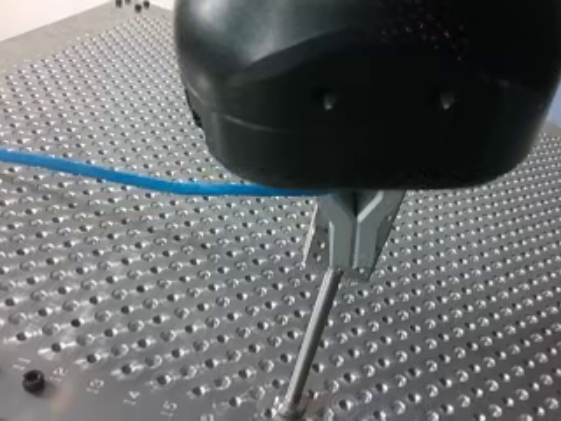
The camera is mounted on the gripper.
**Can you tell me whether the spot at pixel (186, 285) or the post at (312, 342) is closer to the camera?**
The post at (312, 342)

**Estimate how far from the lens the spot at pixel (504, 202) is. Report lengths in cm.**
About 54.9 centimetres

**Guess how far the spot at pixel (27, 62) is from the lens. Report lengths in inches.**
About 23.1 inches

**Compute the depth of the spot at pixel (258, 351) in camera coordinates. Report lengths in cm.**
About 32.3 centimetres

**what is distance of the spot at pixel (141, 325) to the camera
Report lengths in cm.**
About 32.3 centimetres

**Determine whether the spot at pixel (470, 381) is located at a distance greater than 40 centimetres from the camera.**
No

